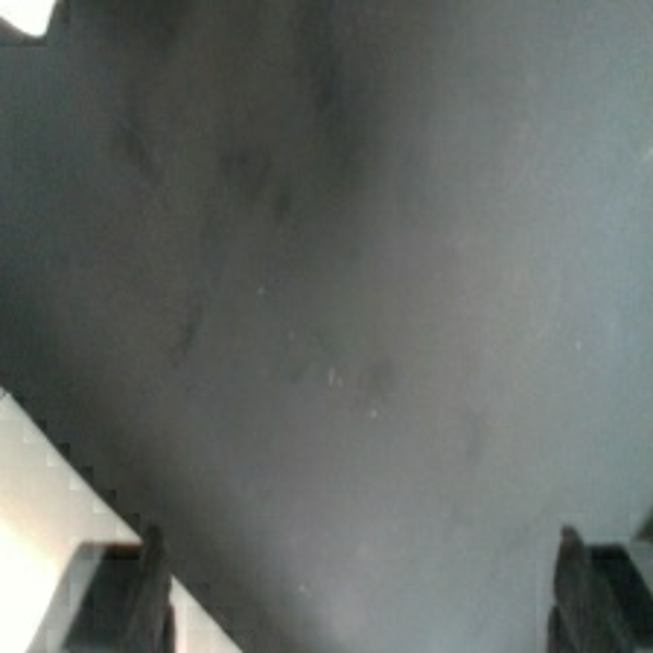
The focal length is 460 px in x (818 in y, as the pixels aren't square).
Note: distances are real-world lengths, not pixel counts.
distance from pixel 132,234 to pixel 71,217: 1.7 cm
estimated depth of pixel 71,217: 13.0 cm
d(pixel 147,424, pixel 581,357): 13.7 cm
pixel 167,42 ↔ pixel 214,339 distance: 4.8 cm
